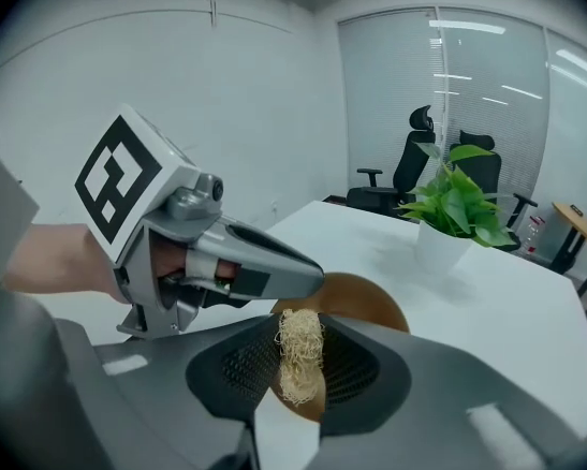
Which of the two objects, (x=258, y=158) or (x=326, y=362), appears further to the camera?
(x=258, y=158)

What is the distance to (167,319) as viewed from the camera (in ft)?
0.313

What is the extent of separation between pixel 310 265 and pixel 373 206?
1161mm

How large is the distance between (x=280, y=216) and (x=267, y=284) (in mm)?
1583

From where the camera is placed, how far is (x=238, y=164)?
117.9 centimetres

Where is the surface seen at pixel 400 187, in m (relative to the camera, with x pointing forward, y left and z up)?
(1.128, -0.859, 0.390)

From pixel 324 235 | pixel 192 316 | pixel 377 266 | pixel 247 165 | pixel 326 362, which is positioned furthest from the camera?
pixel 247 165

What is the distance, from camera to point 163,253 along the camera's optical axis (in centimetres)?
8.9

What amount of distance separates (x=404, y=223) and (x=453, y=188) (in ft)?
0.715

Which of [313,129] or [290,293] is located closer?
[290,293]

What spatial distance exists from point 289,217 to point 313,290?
401mm

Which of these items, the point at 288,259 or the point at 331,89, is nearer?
the point at 288,259

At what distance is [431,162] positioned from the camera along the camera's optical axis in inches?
48.95

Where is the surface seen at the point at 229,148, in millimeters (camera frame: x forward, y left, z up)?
(1081, 477, 630)

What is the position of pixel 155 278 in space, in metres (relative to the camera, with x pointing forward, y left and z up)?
(0.079, 0.081, -0.025)

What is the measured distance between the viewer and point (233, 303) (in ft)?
0.489

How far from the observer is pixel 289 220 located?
1.629 feet

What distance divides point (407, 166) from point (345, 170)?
3.568 ft

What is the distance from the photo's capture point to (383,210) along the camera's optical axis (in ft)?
3.539

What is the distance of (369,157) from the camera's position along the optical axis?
5.566ft

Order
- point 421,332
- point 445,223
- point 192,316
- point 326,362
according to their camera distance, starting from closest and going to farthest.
point 326,362
point 192,316
point 421,332
point 445,223

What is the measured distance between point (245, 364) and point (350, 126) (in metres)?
2.205

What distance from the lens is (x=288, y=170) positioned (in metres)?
1.517
